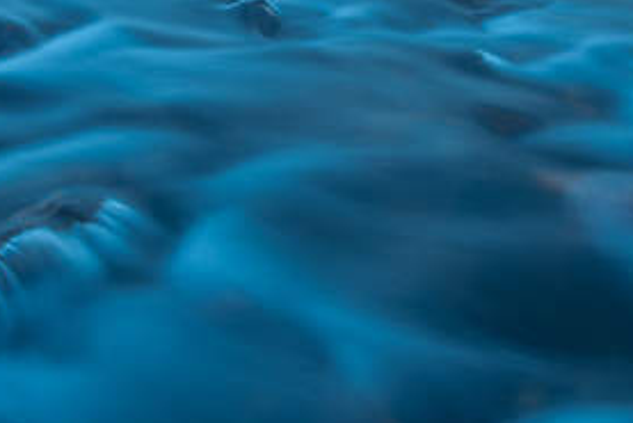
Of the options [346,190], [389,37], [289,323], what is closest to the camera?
[289,323]

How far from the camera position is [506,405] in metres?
2.29

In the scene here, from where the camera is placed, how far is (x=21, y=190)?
3.14m

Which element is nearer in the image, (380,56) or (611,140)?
(611,140)

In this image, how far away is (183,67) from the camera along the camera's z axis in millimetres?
4546

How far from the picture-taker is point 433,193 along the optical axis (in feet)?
10.8

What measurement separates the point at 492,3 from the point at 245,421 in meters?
4.17

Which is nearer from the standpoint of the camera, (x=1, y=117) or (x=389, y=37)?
(x=1, y=117)

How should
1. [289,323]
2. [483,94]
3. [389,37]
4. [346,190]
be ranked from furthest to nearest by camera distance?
[389,37]
[483,94]
[346,190]
[289,323]

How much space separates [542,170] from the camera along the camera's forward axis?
134 inches

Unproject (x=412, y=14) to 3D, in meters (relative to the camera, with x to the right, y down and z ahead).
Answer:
(0.65, -1.32, 5.29)

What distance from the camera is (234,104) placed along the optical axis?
4.13m

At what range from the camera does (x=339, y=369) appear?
2.46m

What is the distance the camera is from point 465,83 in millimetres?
4343

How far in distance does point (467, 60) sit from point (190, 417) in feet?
9.83

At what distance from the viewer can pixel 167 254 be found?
290 cm

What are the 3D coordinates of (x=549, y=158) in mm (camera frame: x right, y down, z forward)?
(1043, -235, 3533)

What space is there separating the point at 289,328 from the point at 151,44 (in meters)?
2.83

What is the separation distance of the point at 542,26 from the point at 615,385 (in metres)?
3.40

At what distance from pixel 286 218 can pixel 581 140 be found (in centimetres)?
152

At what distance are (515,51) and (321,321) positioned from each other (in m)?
2.81

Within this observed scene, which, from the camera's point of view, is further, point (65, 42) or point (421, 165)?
point (65, 42)

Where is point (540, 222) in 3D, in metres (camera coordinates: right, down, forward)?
(0.86, 0.04, 3.06)
